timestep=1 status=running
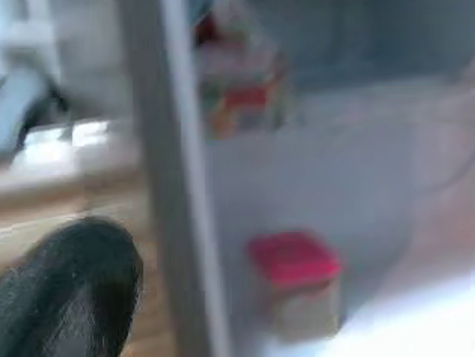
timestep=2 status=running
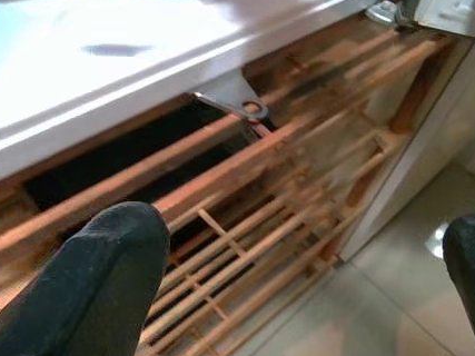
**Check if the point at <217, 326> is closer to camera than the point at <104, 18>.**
No.

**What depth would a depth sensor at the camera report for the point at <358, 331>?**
The camera is 84.7 centimetres from the point at <358, 331>.

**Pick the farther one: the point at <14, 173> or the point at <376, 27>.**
The point at <376, 27> is farther.

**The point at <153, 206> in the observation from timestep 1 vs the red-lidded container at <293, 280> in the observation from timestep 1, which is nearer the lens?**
The point at <153, 206> in the observation from timestep 1 is closer to the camera.

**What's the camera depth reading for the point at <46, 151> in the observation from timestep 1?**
The camera is 73.4 centimetres from the point at <46, 151> in the observation from timestep 1.

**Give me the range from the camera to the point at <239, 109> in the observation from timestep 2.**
Its depth is about 29.7 centimetres.

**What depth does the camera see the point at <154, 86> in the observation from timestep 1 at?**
It's 30.5 centimetres away.

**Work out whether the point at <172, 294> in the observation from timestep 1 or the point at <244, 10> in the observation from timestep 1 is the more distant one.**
The point at <244, 10> in the observation from timestep 1 lies farther out.

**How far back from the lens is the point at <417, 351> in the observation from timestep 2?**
Estimated at 84.5 centimetres.

